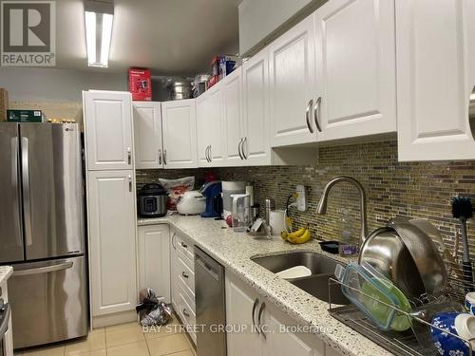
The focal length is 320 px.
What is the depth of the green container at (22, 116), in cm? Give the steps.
Opposite edges: (6, 115), (43, 116)
Actual size ≈ 29.6 cm
Size in pixels = √((43 − 6)² + (116 − 115)²) = 37 px
Distance = focal length × actual size / size in pixels = 320 × 29.6 / 37 = 256.0 cm
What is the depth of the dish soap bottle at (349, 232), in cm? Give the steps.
Opposite edges: (346, 209), (345, 256)
Actual size ≈ 25.9 cm
Size in pixels = √((346 − 345)² + (256 − 209)²) = 47 px
Distance = focal length × actual size / size in pixels = 320 × 25.9 / 47 = 176.3 cm
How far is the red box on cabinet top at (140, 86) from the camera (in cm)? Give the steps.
Opposite edges: (140, 67), (140, 100)
Actual size ≈ 34.8 cm
Size in pixels = 100 − 67 = 33 px
Distance = focal length × actual size / size in pixels = 320 × 34.8 / 33 = 337.5 cm
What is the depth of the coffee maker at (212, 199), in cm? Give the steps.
Opposite edges: (212, 181), (212, 217)
Actual size ≈ 35.1 cm
Size in pixels = 217 − 181 = 36 px
Distance = focal length × actual size / size in pixels = 320 × 35.1 / 36 = 312.0 cm
